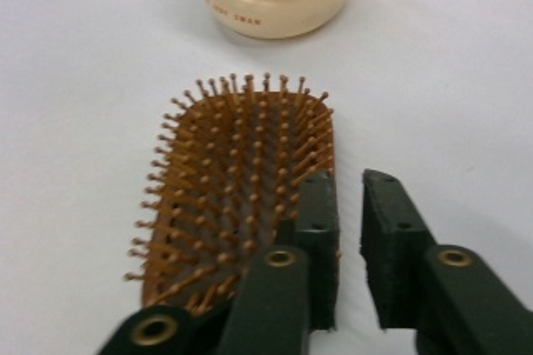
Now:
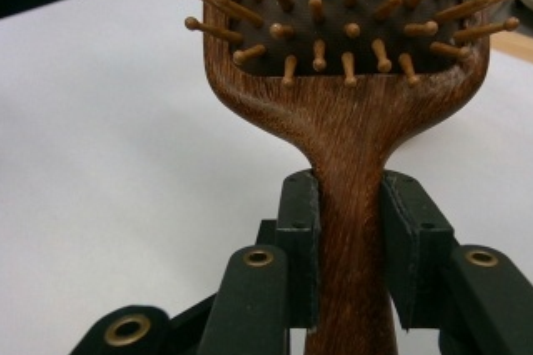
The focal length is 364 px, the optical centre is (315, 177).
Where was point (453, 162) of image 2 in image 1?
[369, 49]
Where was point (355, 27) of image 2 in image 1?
moved
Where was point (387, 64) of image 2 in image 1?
moved
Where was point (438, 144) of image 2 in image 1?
[354, 32]
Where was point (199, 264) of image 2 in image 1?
[90, 176]
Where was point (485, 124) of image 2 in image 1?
[407, 7]
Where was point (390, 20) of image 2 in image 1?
moved
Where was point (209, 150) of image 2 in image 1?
[102, 61]
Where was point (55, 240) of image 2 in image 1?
out of view
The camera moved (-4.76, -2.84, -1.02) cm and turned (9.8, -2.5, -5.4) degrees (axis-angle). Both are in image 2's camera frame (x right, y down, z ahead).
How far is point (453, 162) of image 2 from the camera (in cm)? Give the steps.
Match in image 1: (369, 49)
Lens distortion: small
With the camera's turn undone = (369, 49) rotated by (-9.8, 2.5, 5.4) degrees = (391, 121)
Parallax in x = 391 - 453 = -62 px
Pixels from centre = 391 - 315 = 76 px
Depth = (focal length * move right - pixels from centre * move ahead) / parallax = (364 * (-4.76) - 76 * (-1.02)) / (-62) = (-1732.64 - (-77.52)) / (-62) = -1655.12 / (-62) = 26.7 cm
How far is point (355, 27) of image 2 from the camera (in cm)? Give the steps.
Match in image 1: it moved, so can't triangulate
Estimated depth: about 8.3 cm
